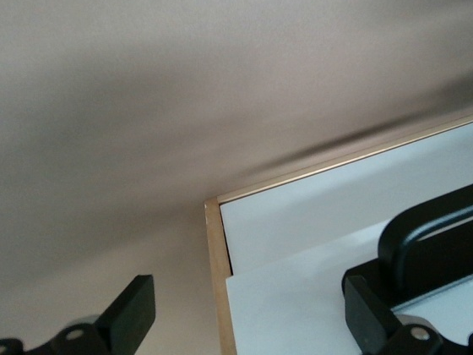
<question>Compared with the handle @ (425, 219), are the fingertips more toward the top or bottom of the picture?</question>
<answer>bottom</answer>
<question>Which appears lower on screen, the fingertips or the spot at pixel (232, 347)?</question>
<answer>the spot at pixel (232, 347)</answer>
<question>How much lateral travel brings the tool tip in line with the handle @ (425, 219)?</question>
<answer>right: 75 mm</answer>
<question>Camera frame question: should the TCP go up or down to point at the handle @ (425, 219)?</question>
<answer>up</answer>
